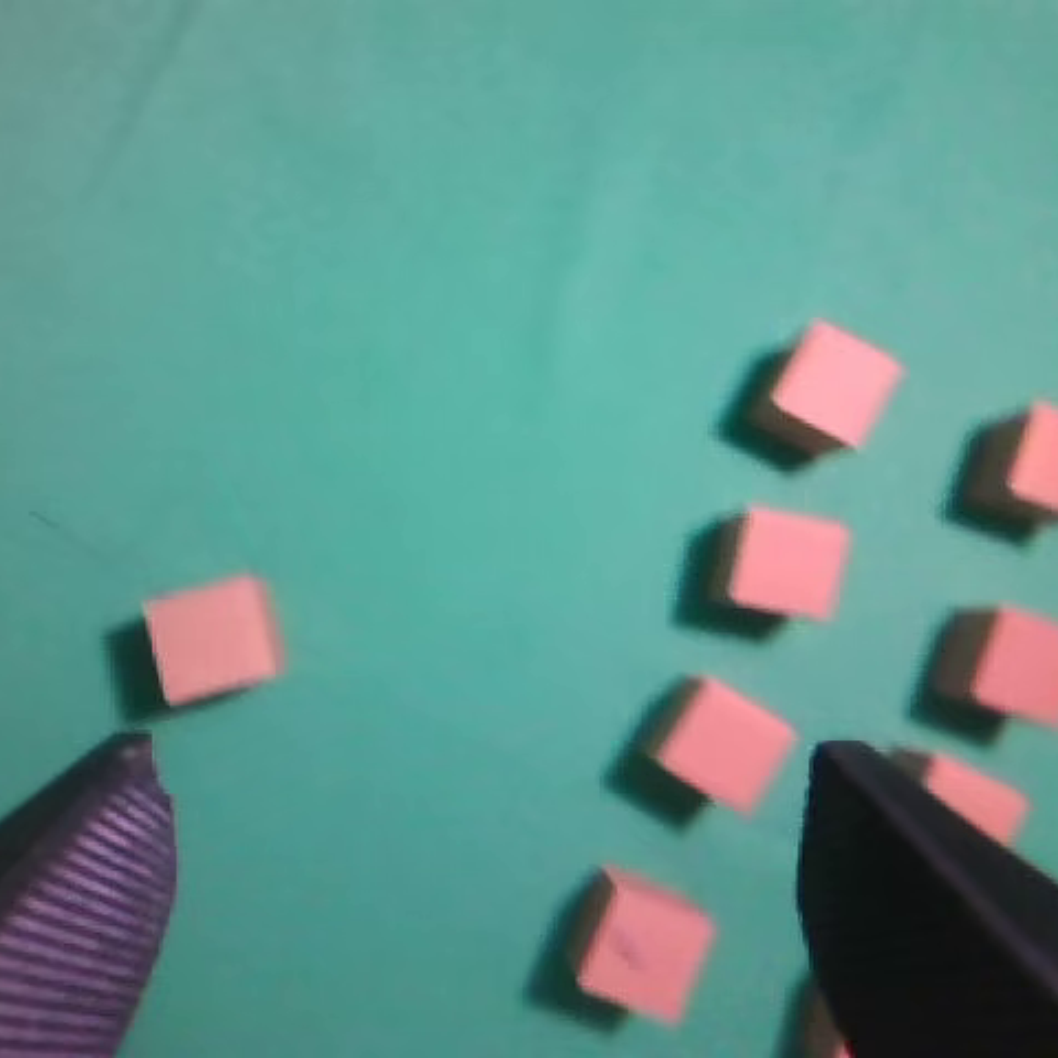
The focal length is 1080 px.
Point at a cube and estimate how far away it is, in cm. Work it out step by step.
Position in the image: (214, 638)
Edges: (155, 654), (275, 623)
Apparent span = √((275 - 155)² + (654 - 623)²) = 124 px
Physical span ≈ 3.4 cm
Distance from the camera = focal length × physical span / apparent span = 1080 × 3.4 / 124 = 29.6 cm
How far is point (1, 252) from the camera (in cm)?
34.9
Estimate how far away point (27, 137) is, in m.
0.356
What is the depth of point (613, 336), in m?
0.361
